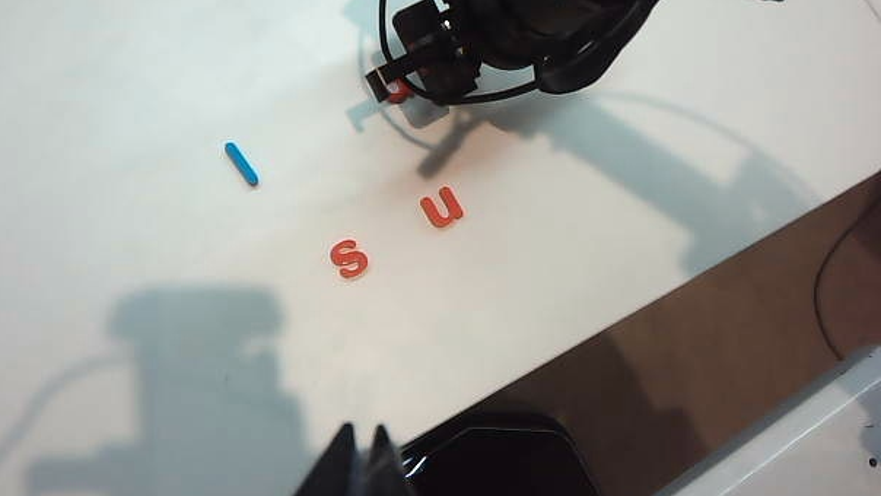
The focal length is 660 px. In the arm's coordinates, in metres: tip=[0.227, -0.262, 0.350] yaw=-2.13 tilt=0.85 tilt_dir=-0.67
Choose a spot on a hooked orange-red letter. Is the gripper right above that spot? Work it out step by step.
Hooked orange-red letter: pixel (347, 258)
Going straight down, the gripper lands at: (339, 422)
Offset right in the image: about -0.001 m
Offset up in the image: about 0.097 m
Image right, in the arm's axes = (cos(yaw), sin(yaw)) = (cos(-2.13), sin(-2.13)) = (-0.531, -0.848)
Image up, in the arm's axes = (-sin(yaw), cos(yaw)) = (0.848, -0.531)
Move = offset right * image right + offset up * image up = -0.001 * (-0.531, -0.848) + 0.097 * (0.848, -0.531) = (0.083, -0.051) m
Goal = tip + move = (0.227, -0.262) + (0.083, -0.051) = (0.310, -0.313) m
Length of the move = sqrt(0.083^2 + (-0.051)^2) = 0.097 m
Lined up (within 0.02 m)? 0.097 >= 0.02, so no
